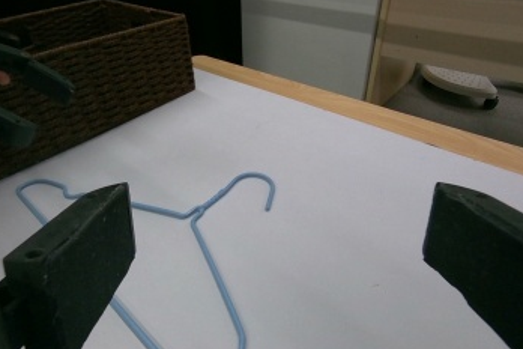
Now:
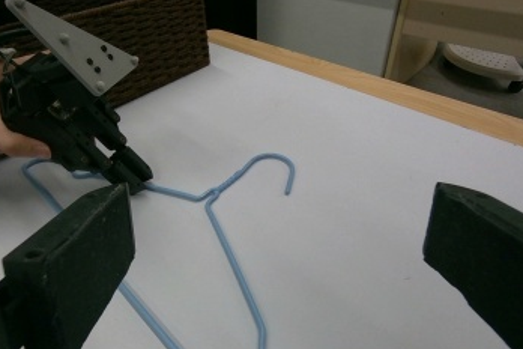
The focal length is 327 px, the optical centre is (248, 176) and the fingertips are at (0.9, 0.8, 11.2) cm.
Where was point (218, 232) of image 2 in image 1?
[202, 247]
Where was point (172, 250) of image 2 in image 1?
[158, 264]
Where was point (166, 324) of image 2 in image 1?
[151, 333]
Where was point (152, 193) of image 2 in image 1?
[139, 211]
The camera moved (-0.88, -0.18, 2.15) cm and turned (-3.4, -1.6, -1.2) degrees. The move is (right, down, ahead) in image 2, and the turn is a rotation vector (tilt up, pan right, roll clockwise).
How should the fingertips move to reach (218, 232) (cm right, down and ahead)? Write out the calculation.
In image 1: (202, 247)
Lens distortion: small
Without the rotation = (202, 247) rotated by (3.4, 1.6, 1.2) degrees = (210, 226)
Disparity in x = 210 − 218 = -8 px, too small to triangulate
Estimated depth ≈ 27.3 cm
Right of the camera = (x − centre x) × depth ÷ focal length = (218 − 248) × 27.3 ÷ 327 = -2.5 cm
Down from the camera = (y − centre y) × depth ÷ focal length = (232 − 176) × 27.3 ÷ 327 = 4.7 cm
From the fingertips = (right, down, depth) − fingertips = (-2.5, 4.7, 27.3) − (0.9, 0.8, 11.2) = (-3.4, 3.9, 16.1) cm
Would closing now pinch that exact spot? no
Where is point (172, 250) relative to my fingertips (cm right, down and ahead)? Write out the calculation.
In image 1: (158, 264)
Lens distortion: small
Without the rotation = (158, 264) rotated by (3.4, 1.6, 1.2) degrees = (167, 241)
Disparity in y = 241 − 250 = -9 px, too small to triangulate
Estimated depth ≈ 26.4 cm
Right of the camera = (x − centre x) × depth ÷ focal length = (172 − 248) × 26.4 ÷ 327 = -6.1 cm
Down from the camera = (y − centre y) × depth ÷ focal length = (250 − 176) × 26.4 ÷ 327 = 6.0 cm
From the fingertips = (right, down, depth) − fingertips = (-6.1, 6.0, 26.4) − (0.9, 0.8, 11.2) = (-7.0, 5.2, 15.2) cm
Would closing now pinch that exact spot? no
